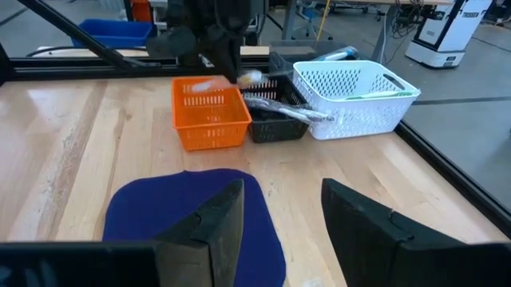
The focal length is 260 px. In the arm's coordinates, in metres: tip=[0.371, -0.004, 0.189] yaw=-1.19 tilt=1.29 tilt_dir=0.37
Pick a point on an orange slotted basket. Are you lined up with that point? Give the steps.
Orange slotted basket: pixel (200, 126)
Spot straight below the gripper: below the picture
Error right in the picture ≈ -0.085 m
Error up in the picture ≈ 0.227 m
Picture right, in the arm's axes = (cos(yaw), sin(yaw)) = (cos(-1.19), sin(-1.19)) = (0.372, -0.928)
Picture up, in the arm's axes = (-sin(yaw), cos(yaw)) = (0.928, 0.372)
Move = error right × picture right + error up × picture up = -0.085 × (0.372, -0.928) + 0.227 × (0.928, 0.372) = (0.179, 0.163) m
New position = tip + move = (0.371, -0.004) + (0.179, 0.163) = (0.550, 0.159) m
Distance to move = √(0.179² + 0.163²) = 0.242 m
Lined up (within 0.02 m)? 0.242 ≥ 0.02, so no
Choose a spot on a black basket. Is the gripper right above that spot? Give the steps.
Black basket: pixel (274, 127)
Spot straight below the gripper: below the picture
Error right in the picture ≈ 0.023 m
Error up in the picture ≈ 0.263 m
Picture right, in the arm's axes = (cos(yaw), sin(yaw)) = (cos(-1.19), sin(-1.19)) = (0.372, -0.928)
Picture up, in the arm's axes = (-sin(yaw), cos(yaw)) = (0.928, 0.372)
Move = error right × picture right + error up × picture up = 0.023 × (0.372, -0.928) + 0.263 × (0.928, 0.372) = (0.253, 0.076) m
New position = tip + move = (0.371, -0.004) + (0.253, 0.076) = (0.624, 0.072) m
Distance to move = √(0.253² + 0.076²) = 0.264 m
Lined up (within 0.02 m)? 0.264 ≥ 0.02, so no
